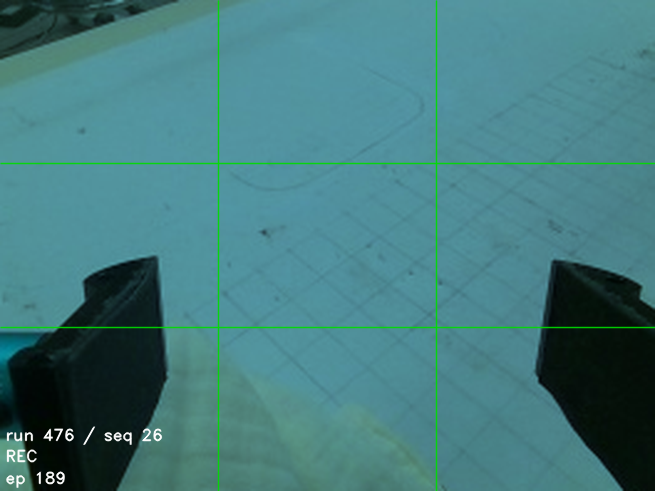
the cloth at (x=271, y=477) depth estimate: 11.8 centimetres.
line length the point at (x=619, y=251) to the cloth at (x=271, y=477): 22.0 centimetres.
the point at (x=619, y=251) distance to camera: 26.8 centimetres.
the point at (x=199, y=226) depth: 27.4 centimetres.
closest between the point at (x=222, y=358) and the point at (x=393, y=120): The point at (x=222, y=358).
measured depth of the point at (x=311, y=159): 31.6 centimetres.
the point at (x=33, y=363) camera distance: 6.4 centimetres.
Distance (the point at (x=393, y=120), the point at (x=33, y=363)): 31.1 centimetres.
